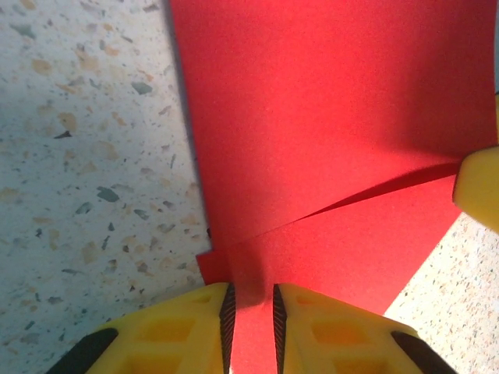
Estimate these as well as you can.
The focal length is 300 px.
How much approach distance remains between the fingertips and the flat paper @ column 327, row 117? In the gripper's forward direction, the gap from the tips to the flat paper @ column 327, row 117 measures 23 millimeters.
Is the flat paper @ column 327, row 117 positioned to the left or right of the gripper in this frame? Measured against the claw, the flat paper @ column 327, row 117 lies right.
